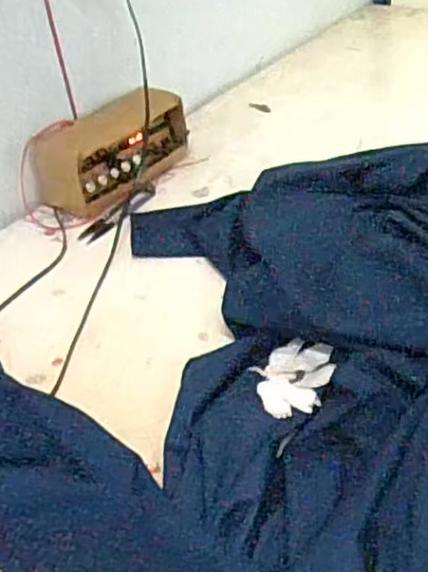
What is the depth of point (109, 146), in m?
0.727
